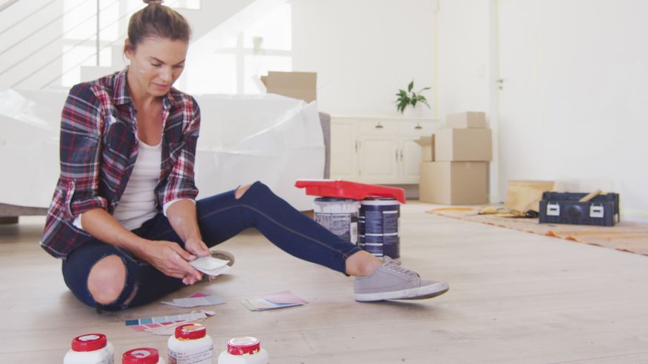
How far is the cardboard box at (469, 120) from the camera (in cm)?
489.1
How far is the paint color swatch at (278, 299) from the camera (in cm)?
132.3
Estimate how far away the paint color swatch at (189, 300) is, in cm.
133.0
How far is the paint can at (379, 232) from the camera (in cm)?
183.2
